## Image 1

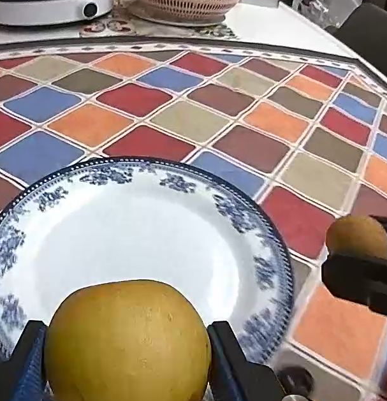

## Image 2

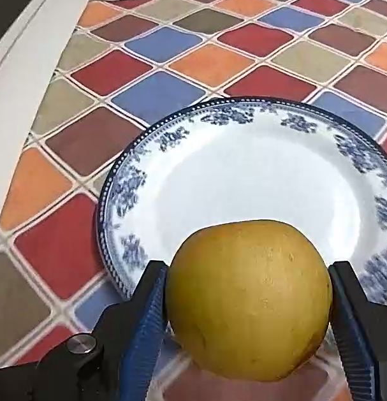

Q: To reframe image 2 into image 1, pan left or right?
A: Right
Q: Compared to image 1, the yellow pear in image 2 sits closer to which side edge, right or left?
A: Right
